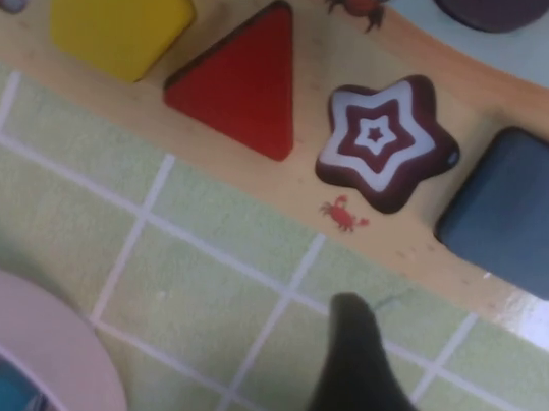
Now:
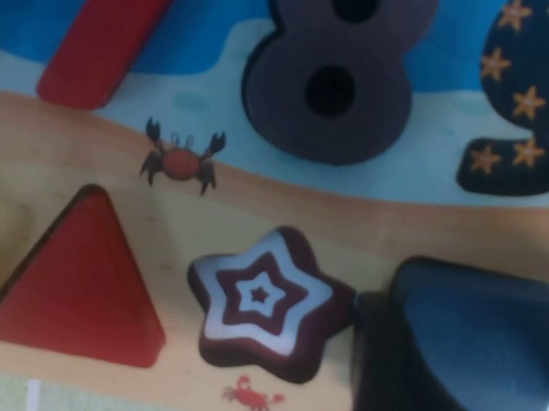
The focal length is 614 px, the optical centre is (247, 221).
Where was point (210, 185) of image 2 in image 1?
[375, 26]
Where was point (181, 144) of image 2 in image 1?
out of view
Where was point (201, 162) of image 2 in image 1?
[375, 4]
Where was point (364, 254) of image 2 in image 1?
[475, 115]
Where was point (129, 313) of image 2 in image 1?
[278, 115]
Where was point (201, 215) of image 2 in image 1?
[359, 49]
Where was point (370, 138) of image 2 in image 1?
[519, 13]
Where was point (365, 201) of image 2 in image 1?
[491, 71]
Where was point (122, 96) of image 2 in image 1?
out of view
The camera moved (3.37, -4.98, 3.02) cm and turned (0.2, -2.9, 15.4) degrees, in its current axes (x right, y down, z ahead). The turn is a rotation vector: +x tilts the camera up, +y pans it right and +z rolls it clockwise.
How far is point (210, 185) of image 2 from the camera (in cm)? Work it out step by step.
In image 1: (375, 26)
Lens distortion: small
With the camera's turn undone = (375, 26) rotated by (-0.2, 2.9, -15.4) degrees = (350, -5)
Parallax in y = -5 − 185 = -190 px
Pixels from centre = -5 − 221 = -226 px
Depth = (focal length × move down − pixels from centre × move ahead) / parallax = (614 × (-4.98) − (-226) × 3.02) / (-190) = (-3057.72 − (-682.52)) / (-190) = -2375.2 / (-190) = 12.5 cm
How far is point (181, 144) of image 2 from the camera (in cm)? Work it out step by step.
In image 1: out of view, so can't triangulate
Depth ≈ 12.4 cm
